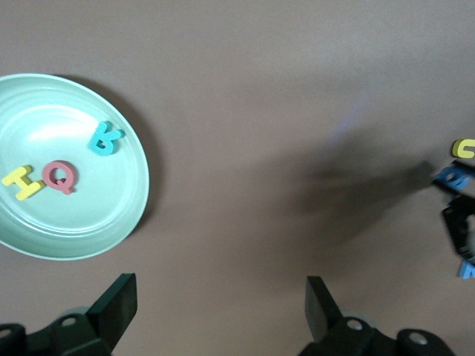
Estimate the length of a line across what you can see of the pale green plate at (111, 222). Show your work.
Actual size ≈ 19.3 cm
Opposite edges: (74, 82), (74, 259)
Size in the image = 259 - 82 = 177 px
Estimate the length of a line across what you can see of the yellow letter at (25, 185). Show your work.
Actual size ≈ 3.1 cm
Opposite edges: (13, 170), (32, 194)
Size in the image = sqrt((32 - 13)^2 + (194 - 170)^2) = 31 px
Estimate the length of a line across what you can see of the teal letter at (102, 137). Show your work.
Actual size ≈ 2.5 cm
Opposite edges: (94, 132), (115, 145)
Size in the image = sqrt((115 - 94)^2 + (145 - 132)^2) = 25 px
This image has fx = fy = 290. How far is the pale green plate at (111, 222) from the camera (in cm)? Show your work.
Distance = focal length * actual size / size in the image = 290 * 19.3 / 177 = 31.6 cm
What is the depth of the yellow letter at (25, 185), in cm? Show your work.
Distance = focal length * actual size / size in the image = 290 * 3.1 / 31 = 29.0 cm
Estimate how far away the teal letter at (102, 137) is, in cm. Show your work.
Distance = focal length * actual size / size in the image = 290 * 2.5 / 25 = 29.0 cm
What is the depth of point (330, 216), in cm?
36.7
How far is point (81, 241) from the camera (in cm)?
33.3
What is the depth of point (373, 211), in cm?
37.0
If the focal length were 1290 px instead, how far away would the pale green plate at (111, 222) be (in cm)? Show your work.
Distance = focal length * actual size / size in the image = 1290 * 19.3 / 177 = 140.7 cm
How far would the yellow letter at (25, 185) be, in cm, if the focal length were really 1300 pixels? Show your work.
Distance = focal length * actual size / size in the image = 1300 * 3.1 / 31 = 130.0 cm
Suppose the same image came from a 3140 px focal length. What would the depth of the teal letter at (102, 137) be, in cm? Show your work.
Distance = focal length * actual size / size in the image = 3140 * 2.5 / 25 = 314.0 cm
